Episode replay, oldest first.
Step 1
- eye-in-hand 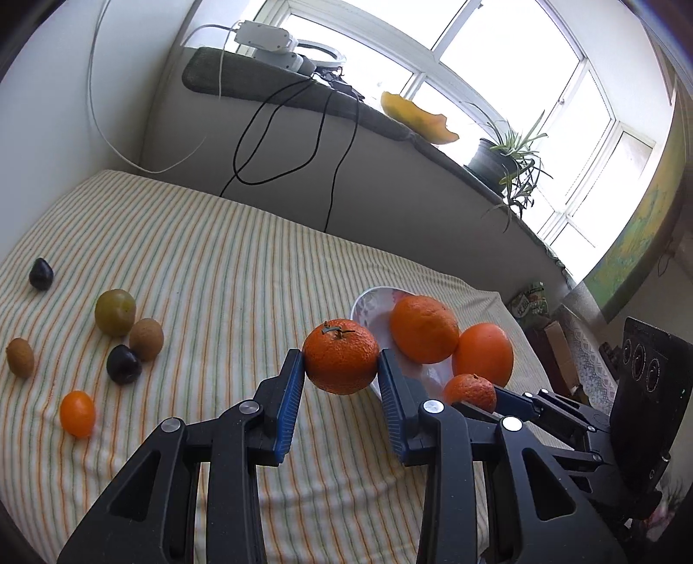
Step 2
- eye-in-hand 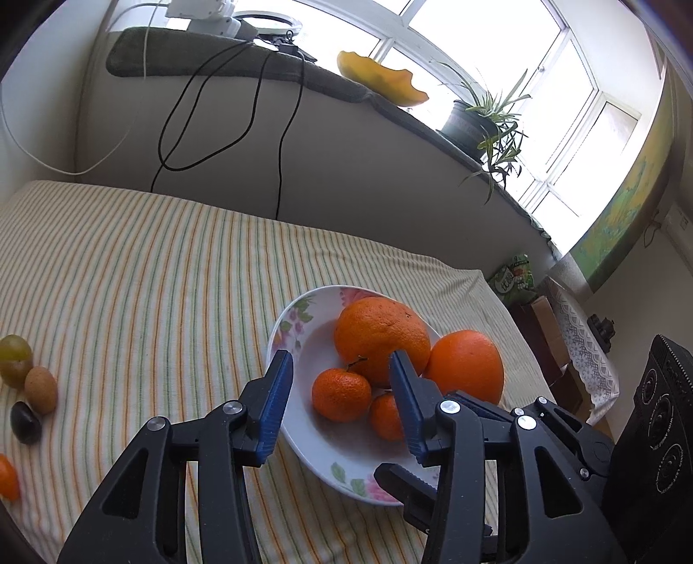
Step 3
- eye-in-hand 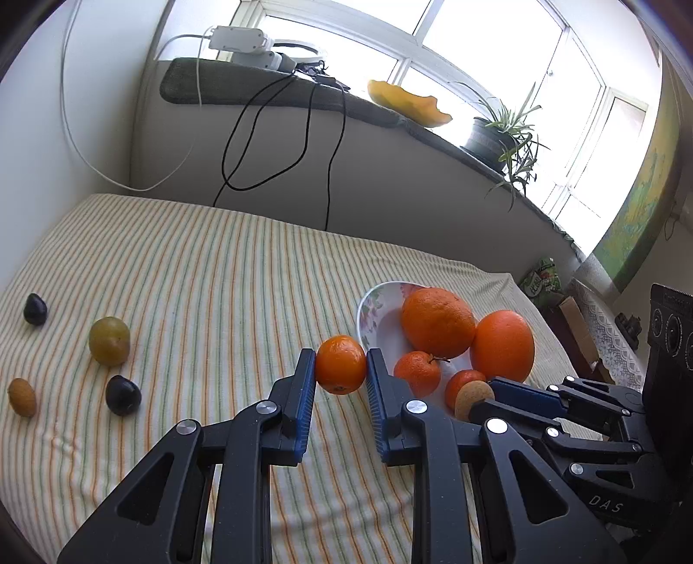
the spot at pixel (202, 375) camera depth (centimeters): 15
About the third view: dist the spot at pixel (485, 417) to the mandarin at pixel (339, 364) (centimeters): 8
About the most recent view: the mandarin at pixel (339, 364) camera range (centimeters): 11
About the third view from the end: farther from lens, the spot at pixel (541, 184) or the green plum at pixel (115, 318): spot at pixel (541, 184)
